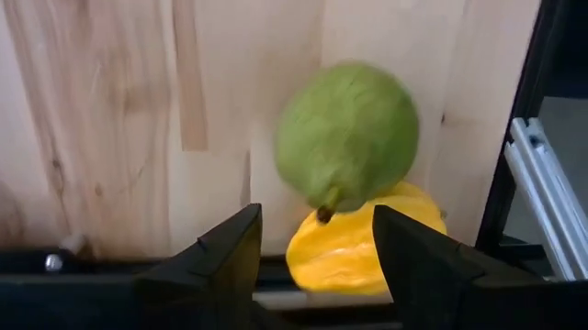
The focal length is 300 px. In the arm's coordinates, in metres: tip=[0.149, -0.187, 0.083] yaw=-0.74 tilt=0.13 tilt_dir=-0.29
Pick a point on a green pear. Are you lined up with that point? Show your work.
Green pear: pixel (348, 134)
Where the gripper would land: (292, 150)
Gap right in the picture: about 0.018 m
Gap up in the picture: about 0.025 m
Picture right, in the arm's axes = (cos(yaw), sin(yaw)) = (cos(-0.74), sin(-0.74)) = (0.738, -0.674)
Picture up, in the arm's axes = (-sin(yaw), cos(yaw)) = (0.674, 0.738)
Move = gap right * picture right + gap up * picture up = 0.018 * (0.738, -0.674) + 0.025 * (0.674, 0.738) = (0.030, 0.006) m
Target = tip + move = (0.149, -0.187) + (0.030, 0.006) = (0.179, -0.181) m
Distance to move = sqrt(0.030^2 + 0.006^2) = 0.031 m
Lined up (within 0.02 m)? 0.031 >= 0.02, so no
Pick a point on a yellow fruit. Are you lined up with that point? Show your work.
Yellow fruit: pixel (358, 249)
Where the gripper would land: (292, 150)
Gap right in the picture: about 0.036 m
Gap up in the picture: about -0.053 m
Picture right, in the arm's axes = (cos(yaw), sin(yaw)) = (cos(-0.74), sin(-0.74)) = (0.738, -0.674)
Picture up, in the arm's axes = (-sin(yaw), cos(yaw)) = (0.674, 0.738)
Move = gap right * picture right + gap up * picture up = 0.036 * (0.738, -0.674) + (-0.053) * (0.674, 0.738) = (-0.009, -0.063) m
Target = tip + move = (0.149, -0.187) + (-0.009, -0.063) = (0.140, -0.250) m
Distance to move = sqrt((-0.009)^2 + (-0.063)^2) = 0.064 m
Lined up (within 0.02 m)? 0.064 >= 0.02, so no
